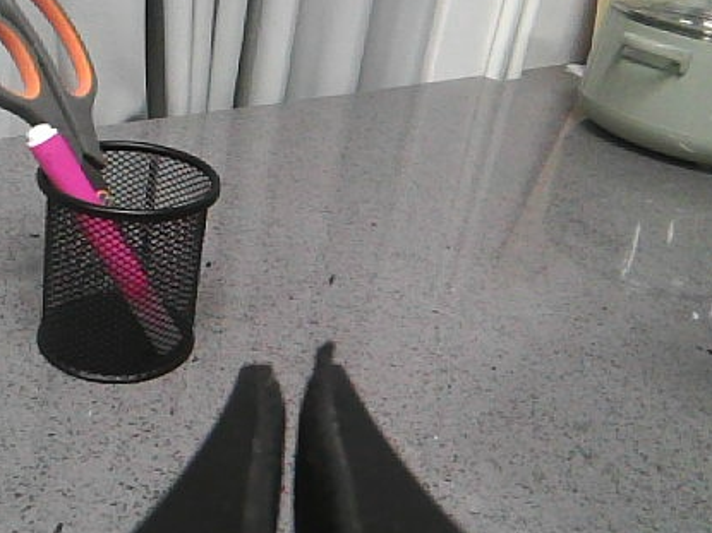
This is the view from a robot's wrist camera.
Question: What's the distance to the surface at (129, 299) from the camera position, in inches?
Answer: Somewhere near 15.7 in.

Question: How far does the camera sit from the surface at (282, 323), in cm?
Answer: The surface at (282, 323) sits about 49.2 cm away.

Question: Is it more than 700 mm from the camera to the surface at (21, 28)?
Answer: No.

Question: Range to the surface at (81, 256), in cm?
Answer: Close to 38.5 cm.

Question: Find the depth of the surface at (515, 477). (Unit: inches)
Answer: Depth: 16.4 in.

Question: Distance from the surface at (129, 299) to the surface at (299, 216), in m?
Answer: 0.239 m

